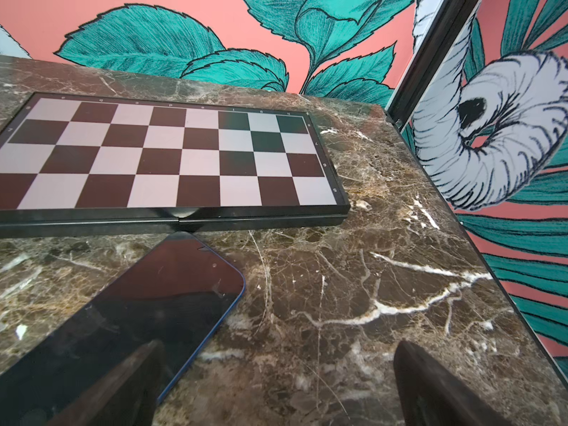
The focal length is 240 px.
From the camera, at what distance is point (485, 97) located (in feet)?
1.065

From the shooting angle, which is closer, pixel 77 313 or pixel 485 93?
pixel 77 313

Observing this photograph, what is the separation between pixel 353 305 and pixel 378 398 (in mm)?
55

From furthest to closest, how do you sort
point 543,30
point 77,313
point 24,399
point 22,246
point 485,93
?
point 485,93 > point 543,30 > point 22,246 > point 77,313 > point 24,399

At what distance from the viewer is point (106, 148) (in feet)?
0.638

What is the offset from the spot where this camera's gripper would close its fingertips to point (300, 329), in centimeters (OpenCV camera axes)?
(1.4, 2.3, 7.1)

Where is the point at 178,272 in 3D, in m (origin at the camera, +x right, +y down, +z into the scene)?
(-0.075, 0.039, 0.165)

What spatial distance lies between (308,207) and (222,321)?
104mm

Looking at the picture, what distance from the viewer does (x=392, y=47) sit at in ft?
1.311

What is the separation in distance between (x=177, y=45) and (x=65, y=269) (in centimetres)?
33.2

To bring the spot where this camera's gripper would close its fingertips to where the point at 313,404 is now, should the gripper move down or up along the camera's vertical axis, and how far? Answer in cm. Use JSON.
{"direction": "down", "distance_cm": 5.3}

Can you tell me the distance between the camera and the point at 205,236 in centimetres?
19.4

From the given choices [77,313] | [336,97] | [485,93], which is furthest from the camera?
[336,97]

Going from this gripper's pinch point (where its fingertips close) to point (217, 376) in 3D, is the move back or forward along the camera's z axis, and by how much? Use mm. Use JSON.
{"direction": "forward", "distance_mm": 45}

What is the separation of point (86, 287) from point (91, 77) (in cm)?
28.4

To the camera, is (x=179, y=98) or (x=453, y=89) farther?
(x=453, y=89)

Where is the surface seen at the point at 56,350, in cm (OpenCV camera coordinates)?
(-12.5, 7.0, 12.5)

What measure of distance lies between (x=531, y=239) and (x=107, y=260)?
1.316 feet

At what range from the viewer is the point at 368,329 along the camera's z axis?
174 mm

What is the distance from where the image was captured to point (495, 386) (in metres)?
0.167

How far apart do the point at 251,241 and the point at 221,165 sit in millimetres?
67

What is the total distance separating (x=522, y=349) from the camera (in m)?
0.188

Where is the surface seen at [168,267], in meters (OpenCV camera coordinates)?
(-0.082, 0.036, 0.166)

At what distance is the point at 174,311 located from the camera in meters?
0.149

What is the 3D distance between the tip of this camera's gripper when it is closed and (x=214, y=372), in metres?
0.070

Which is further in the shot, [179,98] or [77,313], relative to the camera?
[179,98]

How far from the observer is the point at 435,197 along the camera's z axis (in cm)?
28.9
